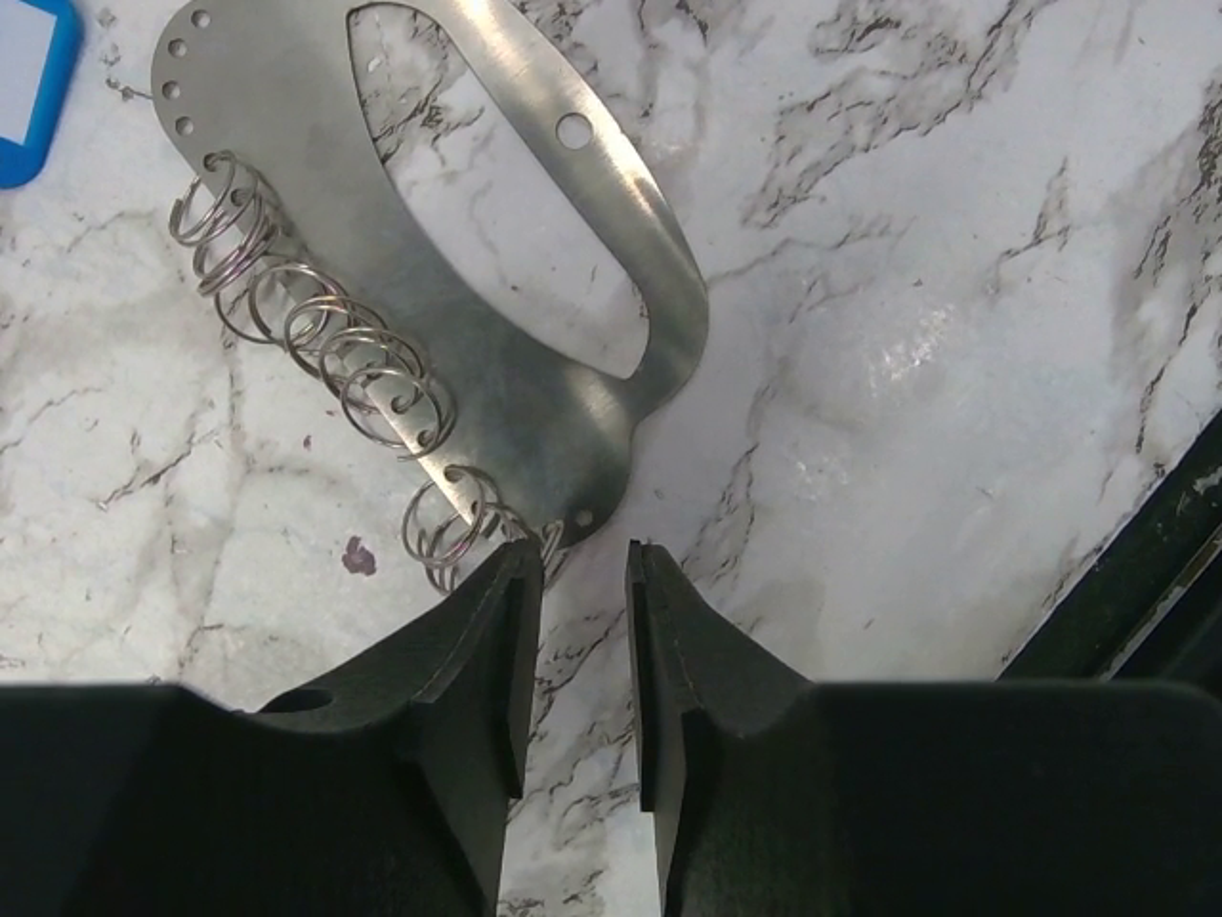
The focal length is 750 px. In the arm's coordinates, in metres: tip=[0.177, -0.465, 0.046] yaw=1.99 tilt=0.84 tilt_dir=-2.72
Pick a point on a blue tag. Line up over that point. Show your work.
Blue tag: at (44, 52)
Spot straight below the gripper: (590, 543)
Offset right in the image ≈ -0.122 m
Offset up in the image ≈ 0.114 m
Image right, in the arm's axes = (cos(yaw), sin(yaw)) = (cos(1.99), sin(1.99)) = (-0.407, 0.913)
Image up, in the arm's axes = (-sin(yaw), cos(yaw)) = (-0.913, -0.407)
Move = offset right × image right + offset up × image up = -0.122 × (-0.407, 0.913) + 0.114 × (-0.913, -0.407) = (-0.054, -0.158) m
Goal = tip + move = (0.177, -0.465) + (-0.054, -0.158) = (0.123, -0.623) m
Length of the move = √((-0.054)² + (-0.158)²) = 0.167 m
Lined up to begin with (within 0.02 m)? 0.167 ≥ 0.02, so no
